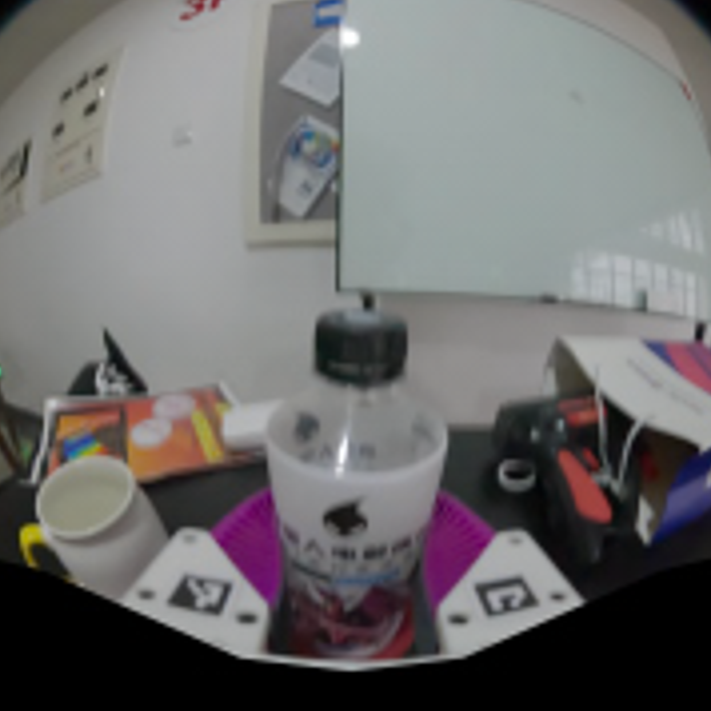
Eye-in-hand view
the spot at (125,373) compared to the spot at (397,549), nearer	the spot at (397,549)
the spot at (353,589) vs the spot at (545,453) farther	the spot at (545,453)
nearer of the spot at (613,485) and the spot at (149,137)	the spot at (613,485)
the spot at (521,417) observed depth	12.3in
